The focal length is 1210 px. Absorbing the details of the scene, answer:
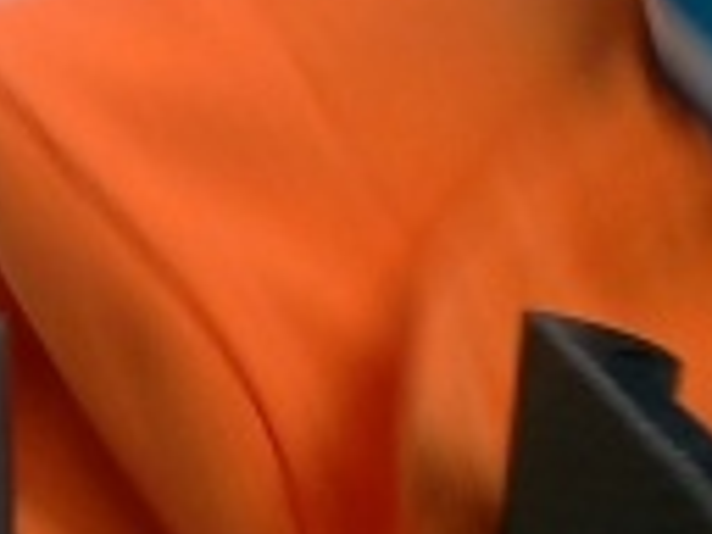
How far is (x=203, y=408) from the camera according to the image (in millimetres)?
131

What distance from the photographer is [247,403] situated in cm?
13.1

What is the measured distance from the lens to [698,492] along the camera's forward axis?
0.083m

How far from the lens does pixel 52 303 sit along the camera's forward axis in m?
0.140

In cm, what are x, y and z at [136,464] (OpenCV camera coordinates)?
(-2.5, 2.2, 13.5)

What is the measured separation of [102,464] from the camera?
0.473 feet

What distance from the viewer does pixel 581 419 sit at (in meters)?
0.101

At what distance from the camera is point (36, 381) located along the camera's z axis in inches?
5.91

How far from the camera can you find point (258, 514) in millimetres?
126

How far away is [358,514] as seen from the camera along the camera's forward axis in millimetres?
135
